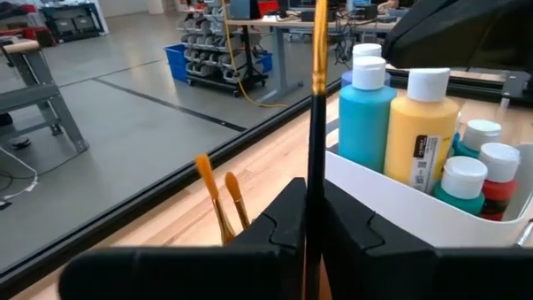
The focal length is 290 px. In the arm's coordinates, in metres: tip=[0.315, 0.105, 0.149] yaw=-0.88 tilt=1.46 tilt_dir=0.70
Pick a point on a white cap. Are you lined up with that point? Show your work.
White cap: pixel (499, 155)
Where the gripper would land if lowered vertically: (311, 193)
Gap right in the image ≈ 0.152 m
Gap up in the image ≈ 0.102 m
Image right, in the arm's axes = (cos(yaw), sin(yaw)) = (cos(-0.88), sin(-0.88)) = (0.637, -0.771)
Image up, in the arm's axes = (-sin(yaw), cos(yaw)) = (0.771, 0.637)
Move = gap right * image right + gap up * image up = 0.152 * (0.637, -0.771) + 0.102 * (0.771, 0.637) = (0.175, -0.052) m
New position = tip + move = (0.315, 0.105) + (0.175, -0.052) = (0.490, 0.053) m
Distance to move = sqrt(0.175^2 + (-0.052)^2) = 0.183 m
Lined up (within 0.02 m)? 0.183 >= 0.02, so no
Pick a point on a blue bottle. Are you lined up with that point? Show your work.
Blue bottle: pixel (366, 96)
Where the gripper would land if lowered vertically: (311, 193)
Gap right in the image ≈ 0.056 m
Gap up in the image ≈ 0.142 m
Image right, in the arm's axes = (cos(yaw), sin(yaw)) = (cos(-0.88), sin(-0.88)) = (0.637, -0.771)
Image up, in the arm's axes = (-sin(yaw), cos(yaw)) = (0.771, 0.637)
Move = gap right * image right + gap up * image up = 0.056 * (0.637, -0.771) + 0.142 * (0.771, 0.637) = (0.145, 0.047) m
New position = tip + move = (0.315, 0.105) + (0.145, 0.047) = (0.460, 0.152) m
Distance to move = sqrt(0.145^2 + 0.047^2) = 0.152 m
Lined up (within 0.02 m)? 0.152 >= 0.02, so no
